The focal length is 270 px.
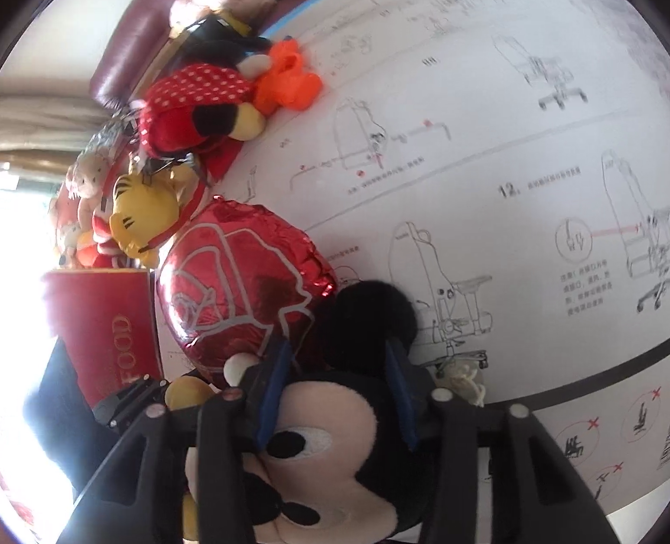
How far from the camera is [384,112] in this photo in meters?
0.147

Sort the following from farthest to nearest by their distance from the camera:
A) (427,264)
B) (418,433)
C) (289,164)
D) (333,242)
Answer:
(289,164) > (333,242) > (427,264) > (418,433)

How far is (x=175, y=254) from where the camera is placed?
0.124m

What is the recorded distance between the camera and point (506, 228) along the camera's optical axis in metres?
0.105

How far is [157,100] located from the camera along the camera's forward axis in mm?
142

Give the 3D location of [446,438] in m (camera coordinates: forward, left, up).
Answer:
(0.055, -0.029, -0.044)

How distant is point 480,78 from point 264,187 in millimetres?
180

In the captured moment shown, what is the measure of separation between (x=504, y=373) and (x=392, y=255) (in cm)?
8.4

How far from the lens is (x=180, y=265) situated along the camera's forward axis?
0.401 feet

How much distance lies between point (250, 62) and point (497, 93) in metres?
0.208

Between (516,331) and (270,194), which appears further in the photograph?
(270,194)

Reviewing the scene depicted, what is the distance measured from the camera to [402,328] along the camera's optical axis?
0.122 meters

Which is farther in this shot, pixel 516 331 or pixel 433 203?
pixel 433 203

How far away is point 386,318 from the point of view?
119 mm

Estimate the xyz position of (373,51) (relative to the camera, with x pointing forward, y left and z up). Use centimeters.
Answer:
(15.5, -3.0, 17.5)

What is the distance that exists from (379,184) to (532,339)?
11.7 cm

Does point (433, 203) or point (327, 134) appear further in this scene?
point (327, 134)

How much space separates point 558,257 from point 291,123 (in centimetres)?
21.1

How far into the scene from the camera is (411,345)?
0.126 meters

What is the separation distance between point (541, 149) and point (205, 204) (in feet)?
0.988

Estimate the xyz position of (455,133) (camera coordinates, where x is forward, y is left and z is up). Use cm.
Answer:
(12.1, -6.6, 7.6)

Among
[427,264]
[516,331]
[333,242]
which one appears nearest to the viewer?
[516,331]

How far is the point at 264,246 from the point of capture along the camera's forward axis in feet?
0.387
